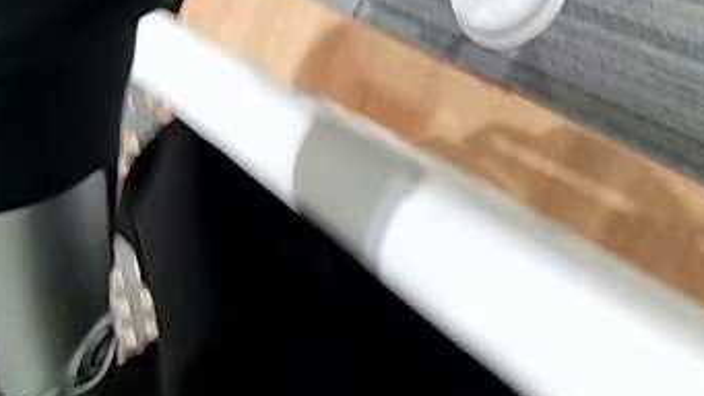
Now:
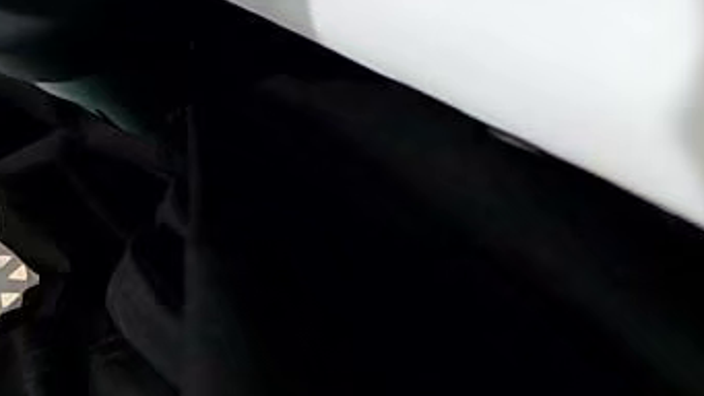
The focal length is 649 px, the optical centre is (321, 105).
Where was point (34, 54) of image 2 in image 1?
on the gripper
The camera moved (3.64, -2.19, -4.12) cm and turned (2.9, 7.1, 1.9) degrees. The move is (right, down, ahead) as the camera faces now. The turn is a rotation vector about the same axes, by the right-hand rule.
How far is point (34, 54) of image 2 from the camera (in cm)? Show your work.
In image 1: it moves with the camera, so can't triangulate
Depth ≈ 6.8 cm
